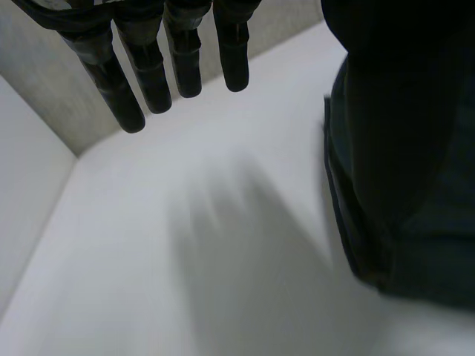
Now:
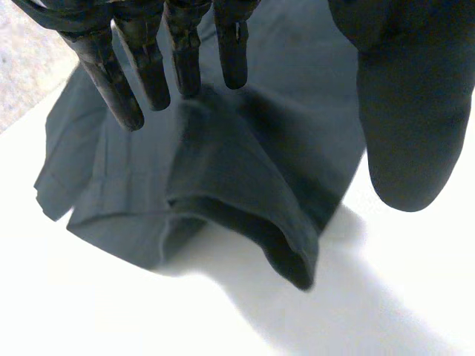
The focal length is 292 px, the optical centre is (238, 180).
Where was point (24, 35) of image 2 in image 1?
out of view
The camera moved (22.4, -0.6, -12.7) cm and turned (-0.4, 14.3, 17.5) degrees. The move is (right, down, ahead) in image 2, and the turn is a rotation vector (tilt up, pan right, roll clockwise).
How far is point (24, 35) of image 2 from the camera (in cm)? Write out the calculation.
Same point in image 1: out of view, so can't triangulate
Estimated depth ≈ 60.9 cm
